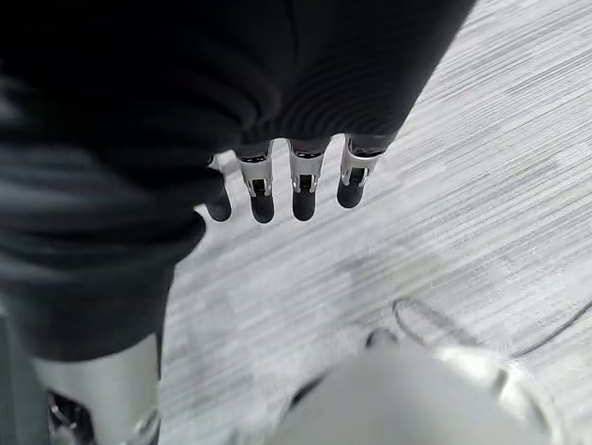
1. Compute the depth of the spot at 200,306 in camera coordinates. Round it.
64cm
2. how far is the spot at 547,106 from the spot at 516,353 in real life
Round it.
49cm
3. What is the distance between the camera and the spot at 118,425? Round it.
17cm
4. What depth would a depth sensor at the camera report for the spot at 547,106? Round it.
63cm
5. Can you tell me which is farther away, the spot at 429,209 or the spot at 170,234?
The spot at 429,209
